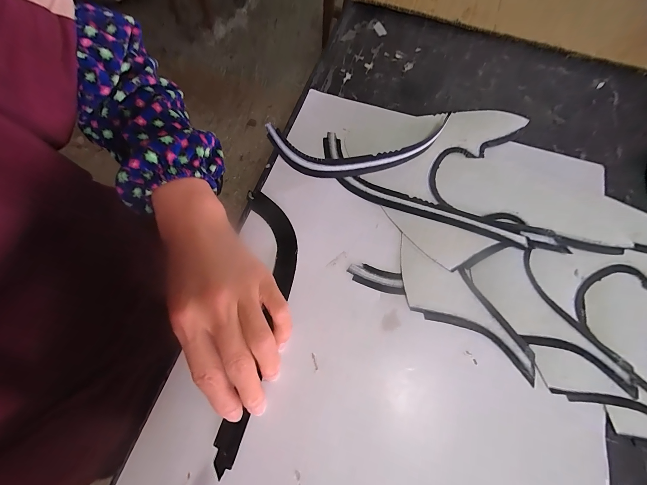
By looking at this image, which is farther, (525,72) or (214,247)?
(525,72)

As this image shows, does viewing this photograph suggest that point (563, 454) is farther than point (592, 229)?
No

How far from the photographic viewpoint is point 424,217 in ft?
0.84

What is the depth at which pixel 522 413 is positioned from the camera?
0.21m

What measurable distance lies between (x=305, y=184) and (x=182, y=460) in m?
0.24

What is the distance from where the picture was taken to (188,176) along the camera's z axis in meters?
0.23

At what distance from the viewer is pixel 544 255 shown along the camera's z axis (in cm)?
24.5

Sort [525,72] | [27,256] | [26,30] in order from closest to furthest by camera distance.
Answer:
[26,30], [27,256], [525,72]

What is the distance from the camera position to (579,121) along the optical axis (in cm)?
31.0

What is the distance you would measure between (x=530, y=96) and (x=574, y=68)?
82mm

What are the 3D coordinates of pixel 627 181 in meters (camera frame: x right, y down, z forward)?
(0.302, -0.061, 0.281)

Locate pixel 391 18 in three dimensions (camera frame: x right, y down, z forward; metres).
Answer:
(0.090, -0.296, 0.372)

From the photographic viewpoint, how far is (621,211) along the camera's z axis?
0.27m

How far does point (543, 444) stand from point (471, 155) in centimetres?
24.6

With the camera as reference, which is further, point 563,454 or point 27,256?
point 27,256

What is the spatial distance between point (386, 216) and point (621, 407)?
0.22m

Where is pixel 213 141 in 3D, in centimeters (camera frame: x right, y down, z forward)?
(-10.6, -9.7, 27.2)

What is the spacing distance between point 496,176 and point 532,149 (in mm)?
63

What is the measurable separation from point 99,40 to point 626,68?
56.4 centimetres

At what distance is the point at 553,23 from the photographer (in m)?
0.40

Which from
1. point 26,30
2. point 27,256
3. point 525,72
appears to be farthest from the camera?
point 525,72

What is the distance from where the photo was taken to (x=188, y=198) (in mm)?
226

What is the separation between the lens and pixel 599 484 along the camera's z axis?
0.20 m
